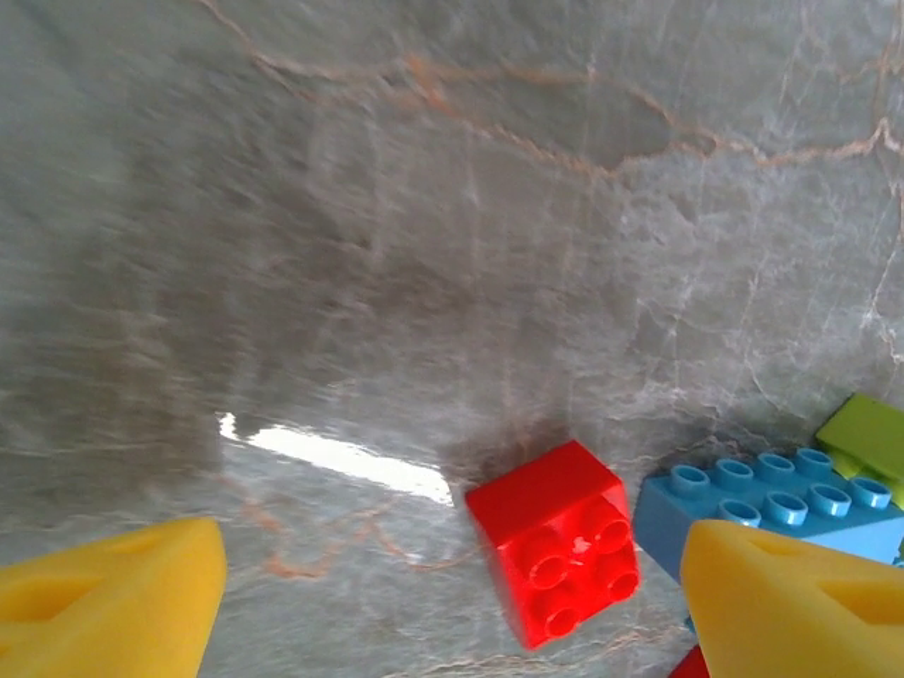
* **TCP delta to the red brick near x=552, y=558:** Right: 0.022 metres, down: 0.021 metres, forward: 0.017 metres.
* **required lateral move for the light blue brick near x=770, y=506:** Right.
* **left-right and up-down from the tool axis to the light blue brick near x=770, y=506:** Right: 0.079 metres, down: 0.024 metres.
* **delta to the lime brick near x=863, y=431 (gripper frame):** Right: 0.123 metres, down: 0.024 metres, forward: 0.069 metres.
